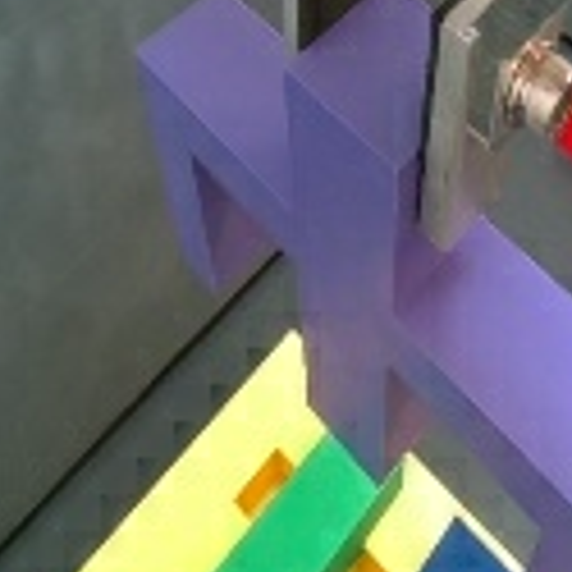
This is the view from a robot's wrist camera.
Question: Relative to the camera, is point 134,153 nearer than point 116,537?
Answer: No

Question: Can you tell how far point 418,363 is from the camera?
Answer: 16.4 cm

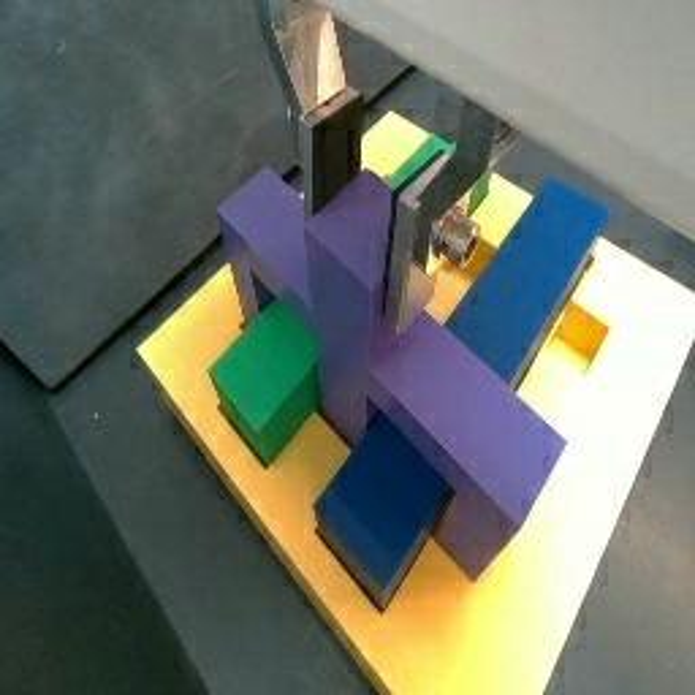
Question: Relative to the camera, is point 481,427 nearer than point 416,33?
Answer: No

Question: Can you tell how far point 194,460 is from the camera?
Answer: 26.8 cm

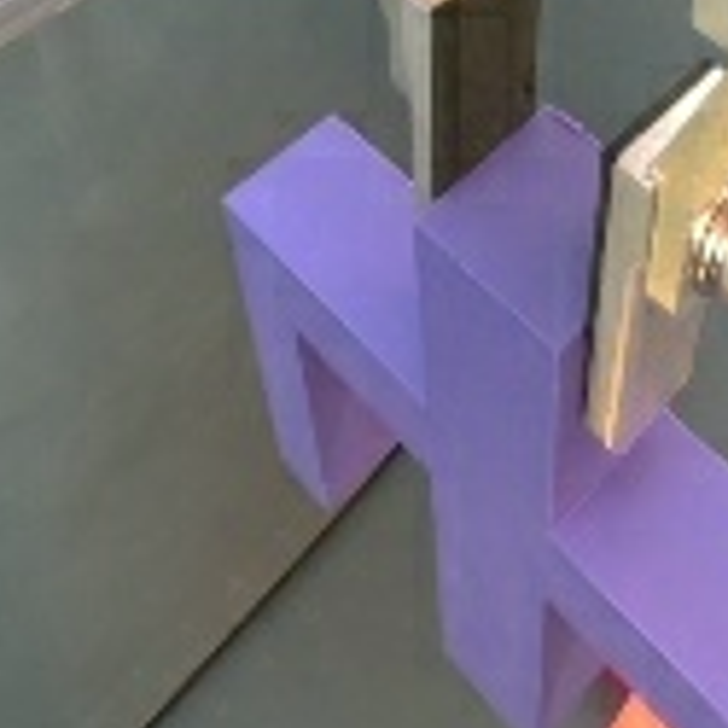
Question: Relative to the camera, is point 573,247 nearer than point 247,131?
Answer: Yes

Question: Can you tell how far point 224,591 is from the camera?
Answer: 42.5 cm

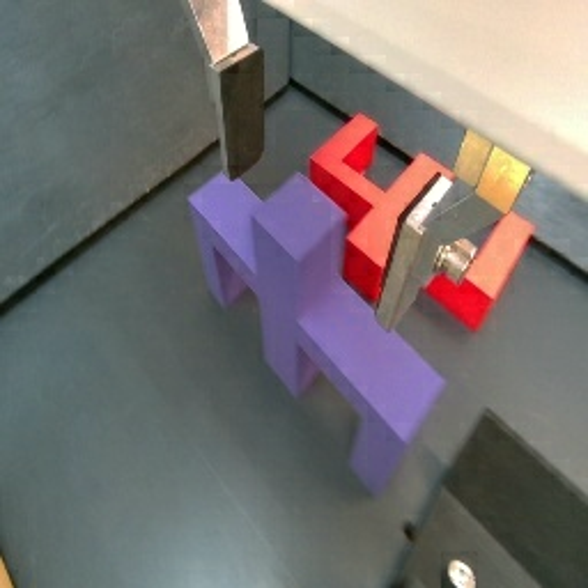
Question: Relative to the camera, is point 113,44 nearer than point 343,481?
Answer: No

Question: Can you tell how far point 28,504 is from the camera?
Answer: 19.8 cm

